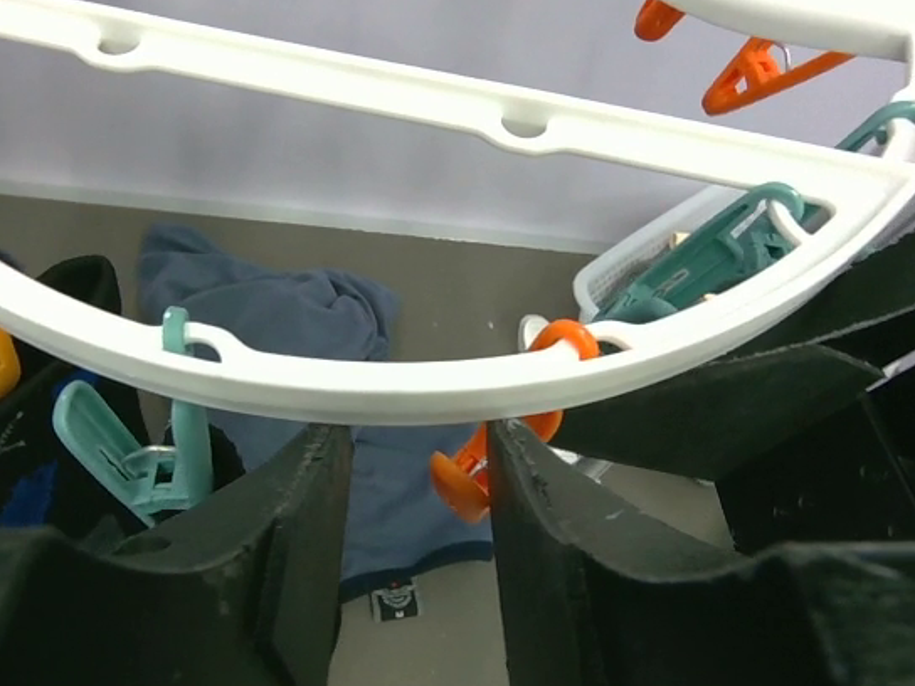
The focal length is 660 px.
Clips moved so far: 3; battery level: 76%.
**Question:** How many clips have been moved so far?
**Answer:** So far, 3 clips have been moved.

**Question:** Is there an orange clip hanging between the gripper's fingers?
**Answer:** Yes

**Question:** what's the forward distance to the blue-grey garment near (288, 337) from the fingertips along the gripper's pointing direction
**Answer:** Roughly 10.3 inches.

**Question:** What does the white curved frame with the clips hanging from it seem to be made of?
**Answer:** Plastic

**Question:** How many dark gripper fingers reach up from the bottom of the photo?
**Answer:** Two

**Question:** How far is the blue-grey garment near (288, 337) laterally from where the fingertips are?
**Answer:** 4.1 inches left.

